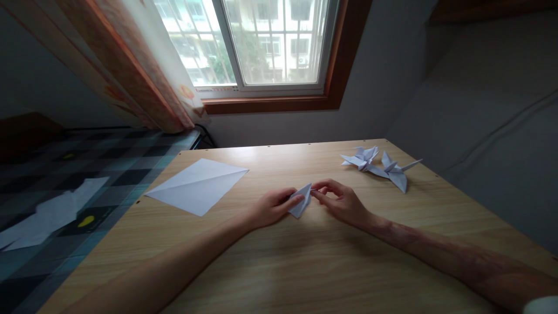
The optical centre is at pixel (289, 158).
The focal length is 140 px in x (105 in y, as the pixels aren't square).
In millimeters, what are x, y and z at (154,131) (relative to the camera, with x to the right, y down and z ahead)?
(-818, -214, 847)

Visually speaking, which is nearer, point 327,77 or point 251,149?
point 251,149

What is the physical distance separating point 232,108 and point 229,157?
64.8 cm

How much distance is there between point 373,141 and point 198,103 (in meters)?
1.022

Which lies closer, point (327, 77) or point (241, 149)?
point (241, 149)

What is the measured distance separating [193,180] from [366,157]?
1.881ft

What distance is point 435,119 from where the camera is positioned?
1173 millimetres

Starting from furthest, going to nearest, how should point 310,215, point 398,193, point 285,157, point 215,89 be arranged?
point 215,89 > point 285,157 > point 398,193 > point 310,215

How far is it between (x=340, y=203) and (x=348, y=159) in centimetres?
24.6

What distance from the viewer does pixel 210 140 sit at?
1.079 m

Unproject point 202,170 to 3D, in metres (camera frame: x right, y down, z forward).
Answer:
(-0.290, 0.057, 0.469)

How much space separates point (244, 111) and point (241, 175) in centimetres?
76.6

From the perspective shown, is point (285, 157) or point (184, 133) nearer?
point (285, 157)

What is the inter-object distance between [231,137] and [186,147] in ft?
1.327

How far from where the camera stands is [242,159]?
521 millimetres

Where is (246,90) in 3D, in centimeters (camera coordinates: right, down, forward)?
(-28.0, -58.7, 91.4)

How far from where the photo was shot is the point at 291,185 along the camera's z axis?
418 mm

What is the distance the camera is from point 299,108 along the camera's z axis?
101.5 centimetres

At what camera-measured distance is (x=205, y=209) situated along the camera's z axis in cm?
36.0

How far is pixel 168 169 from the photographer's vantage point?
0.472 metres

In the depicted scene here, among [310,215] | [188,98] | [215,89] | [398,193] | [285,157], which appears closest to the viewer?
[310,215]

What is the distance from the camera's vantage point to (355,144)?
0.608 meters

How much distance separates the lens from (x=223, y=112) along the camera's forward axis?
974 millimetres
